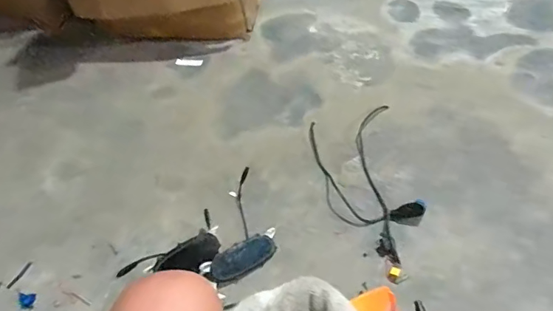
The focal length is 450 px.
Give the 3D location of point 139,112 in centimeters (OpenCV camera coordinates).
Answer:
(-34.9, -11.0, 117.4)

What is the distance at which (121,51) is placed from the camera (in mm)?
1259

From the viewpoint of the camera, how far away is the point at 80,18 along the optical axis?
1247 mm

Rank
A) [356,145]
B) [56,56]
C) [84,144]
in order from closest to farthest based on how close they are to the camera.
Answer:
1. [356,145]
2. [84,144]
3. [56,56]

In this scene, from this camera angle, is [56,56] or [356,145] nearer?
[356,145]

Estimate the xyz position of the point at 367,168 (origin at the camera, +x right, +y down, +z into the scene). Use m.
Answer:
(0.198, 0.027, 0.970)

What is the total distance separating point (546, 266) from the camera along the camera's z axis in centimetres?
86.9

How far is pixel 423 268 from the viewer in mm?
840

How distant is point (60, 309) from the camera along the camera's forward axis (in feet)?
2.749

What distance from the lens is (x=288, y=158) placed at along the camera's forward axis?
3.255ft

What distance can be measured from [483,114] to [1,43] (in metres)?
1.303

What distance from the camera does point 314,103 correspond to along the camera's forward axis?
1.104 meters

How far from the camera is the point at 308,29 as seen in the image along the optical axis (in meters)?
1.243

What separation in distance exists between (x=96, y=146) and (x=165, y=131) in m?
0.168

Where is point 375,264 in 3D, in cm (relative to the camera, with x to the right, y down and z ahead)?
(18.8, 20.7, 84.7)

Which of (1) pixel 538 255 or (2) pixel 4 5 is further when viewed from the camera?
(2) pixel 4 5

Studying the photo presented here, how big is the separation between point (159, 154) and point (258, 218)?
0.337m

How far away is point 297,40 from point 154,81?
1.299 ft

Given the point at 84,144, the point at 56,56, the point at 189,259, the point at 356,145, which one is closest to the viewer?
the point at 189,259

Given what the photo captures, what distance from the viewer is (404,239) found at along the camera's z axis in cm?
87.2

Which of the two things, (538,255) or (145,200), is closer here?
(538,255)

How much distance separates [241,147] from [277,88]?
0.666ft

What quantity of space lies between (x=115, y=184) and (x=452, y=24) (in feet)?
3.173
